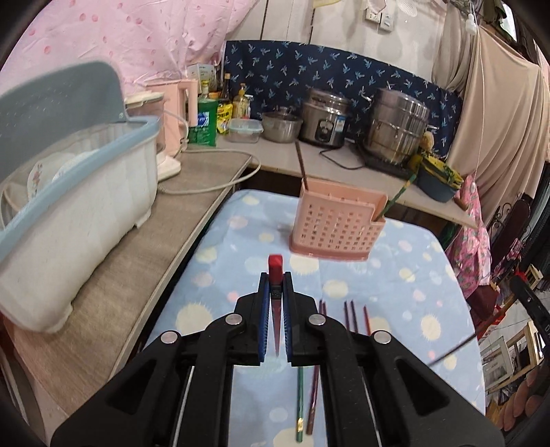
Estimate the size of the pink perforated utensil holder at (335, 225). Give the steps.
Physical size ≈ 15.9 cm
Edge pixels: (331, 258), (346, 185)
Size in the image = √((346 − 331)² + (258 − 185)²) = 75 px
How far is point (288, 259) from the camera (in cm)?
43.0
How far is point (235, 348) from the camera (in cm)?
6.4
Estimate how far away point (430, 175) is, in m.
0.72
